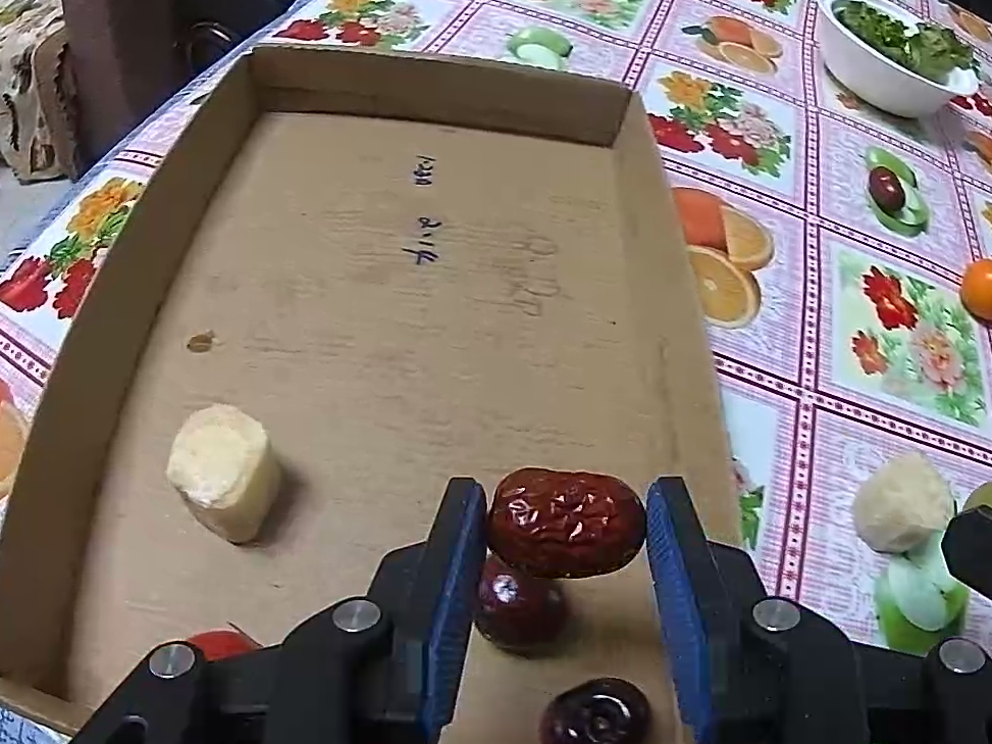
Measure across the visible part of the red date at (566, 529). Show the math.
Actual span: about 2.0 cm
Endpoints: (561, 577), (572, 473)
Apparent span = sqrt((572 - 561)^2 + (577 - 473)^2) = 105 px
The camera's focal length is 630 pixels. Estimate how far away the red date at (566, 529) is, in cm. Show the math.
Distance from the camera = focal length * actual span / apparent span = 630 * 2.0 / 105 = 12.0 cm
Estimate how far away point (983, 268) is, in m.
0.293
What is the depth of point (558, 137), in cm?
32.0
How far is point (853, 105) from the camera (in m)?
0.415
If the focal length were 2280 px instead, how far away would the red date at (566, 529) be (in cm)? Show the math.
Distance from the camera = focal length * actual span / apparent span = 2280 * 2.0 / 105 = 43.4 cm
